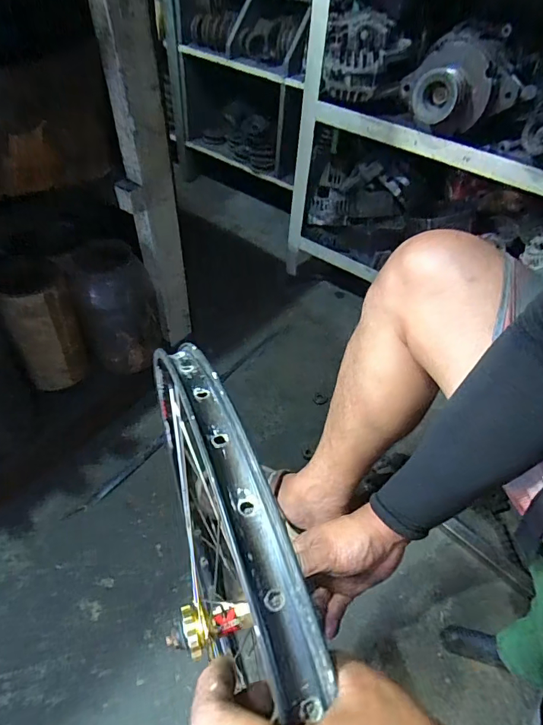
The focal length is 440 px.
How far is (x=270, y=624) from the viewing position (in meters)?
0.205

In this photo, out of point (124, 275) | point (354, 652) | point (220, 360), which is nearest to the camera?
point (354, 652)

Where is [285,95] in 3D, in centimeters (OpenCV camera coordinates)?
(3.5, -74.1, 126.9)

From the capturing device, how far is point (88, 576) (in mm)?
717

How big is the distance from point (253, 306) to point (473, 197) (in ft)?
1.955

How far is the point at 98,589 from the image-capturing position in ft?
2.303

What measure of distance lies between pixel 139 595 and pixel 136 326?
48.1cm

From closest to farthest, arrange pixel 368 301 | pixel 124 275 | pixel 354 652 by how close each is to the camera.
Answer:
pixel 368 301 → pixel 354 652 → pixel 124 275

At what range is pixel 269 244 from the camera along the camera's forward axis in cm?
145.5

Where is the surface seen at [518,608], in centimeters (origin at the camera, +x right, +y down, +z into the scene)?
(41.2, 41.2, 72.2)

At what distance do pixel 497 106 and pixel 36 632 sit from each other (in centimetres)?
117.6

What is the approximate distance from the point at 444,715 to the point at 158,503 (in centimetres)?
56.2

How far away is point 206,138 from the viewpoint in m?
1.555

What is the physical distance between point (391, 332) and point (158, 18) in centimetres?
135.2

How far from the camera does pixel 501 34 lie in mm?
967

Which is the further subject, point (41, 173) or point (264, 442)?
point (264, 442)

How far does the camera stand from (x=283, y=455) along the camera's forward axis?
0.892 meters

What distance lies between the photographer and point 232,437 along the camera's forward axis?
0.269 m

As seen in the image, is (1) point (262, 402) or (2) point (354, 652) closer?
(2) point (354, 652)

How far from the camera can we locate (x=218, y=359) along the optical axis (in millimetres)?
1059

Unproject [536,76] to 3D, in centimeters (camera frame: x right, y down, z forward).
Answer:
(52.8, -56.8, 92.3)

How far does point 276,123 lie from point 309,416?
987 millimetres

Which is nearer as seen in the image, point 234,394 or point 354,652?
point 354,652
